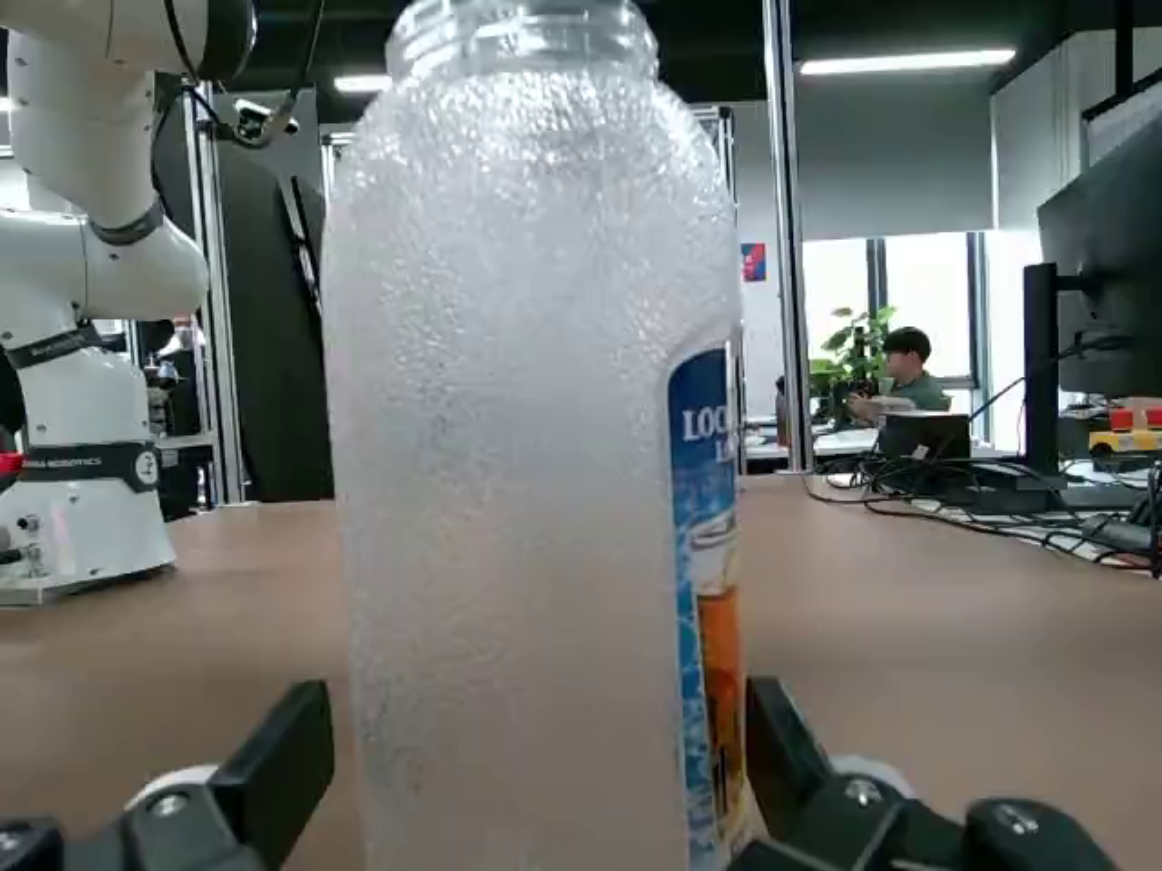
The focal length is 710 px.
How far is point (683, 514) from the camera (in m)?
0.125
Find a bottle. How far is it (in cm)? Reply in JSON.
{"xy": [531, 253], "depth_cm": 11.7}
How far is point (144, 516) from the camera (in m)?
0.735
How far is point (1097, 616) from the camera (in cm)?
48.2
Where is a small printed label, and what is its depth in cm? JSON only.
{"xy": [703, 443], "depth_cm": 12.7}
